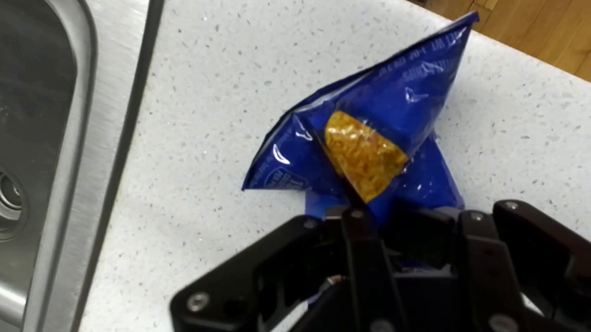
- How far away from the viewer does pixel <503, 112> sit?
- Roughly 19.5 centimeters.
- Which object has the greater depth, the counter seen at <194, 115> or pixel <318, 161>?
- The counter seen at <194, 115>.
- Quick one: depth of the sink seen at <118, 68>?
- Roughly 21.5 centimeters.
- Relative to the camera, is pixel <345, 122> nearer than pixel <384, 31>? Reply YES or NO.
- YES.
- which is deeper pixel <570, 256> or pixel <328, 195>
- Pixel <328, 195>.
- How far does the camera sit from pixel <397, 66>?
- Roughly 13.2 centimeters.
